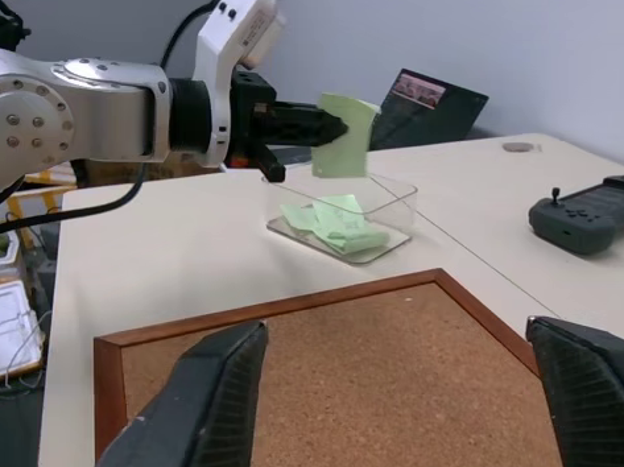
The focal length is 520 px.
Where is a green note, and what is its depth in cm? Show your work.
Position in the image: (343, 157)
Edges: (334, 177), (350, 98)
Apparent size = sqrt((350 - 334)**2 + (177 - 98)**2) = 81 px
Real size ~ 6.2 cm
Depth = focal length * real size / apparent size = 520 * 6.2 / 81 = 39.8 cm
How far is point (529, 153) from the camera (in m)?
0.844
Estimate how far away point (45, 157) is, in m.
0.292
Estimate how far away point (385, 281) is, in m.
0.458
